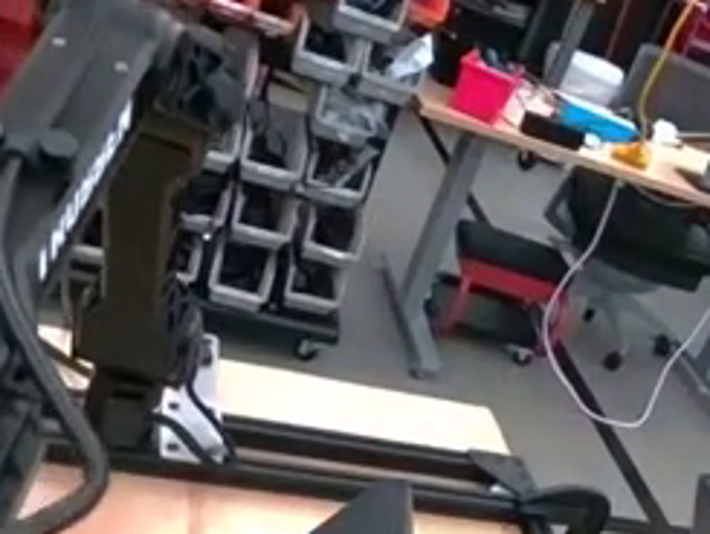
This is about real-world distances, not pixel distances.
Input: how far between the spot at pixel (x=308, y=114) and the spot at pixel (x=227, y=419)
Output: 1.69 m
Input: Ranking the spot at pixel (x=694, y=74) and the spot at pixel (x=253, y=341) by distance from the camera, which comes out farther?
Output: The spot at pixel (x=694, y=74)
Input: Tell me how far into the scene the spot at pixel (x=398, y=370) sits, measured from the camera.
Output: 2.77 m
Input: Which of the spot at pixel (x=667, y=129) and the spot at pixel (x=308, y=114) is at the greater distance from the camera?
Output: The spot at pixel (x=667, y=129)
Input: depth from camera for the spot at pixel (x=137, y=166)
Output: 0.54 m
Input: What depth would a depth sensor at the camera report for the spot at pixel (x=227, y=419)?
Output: 0.82 m
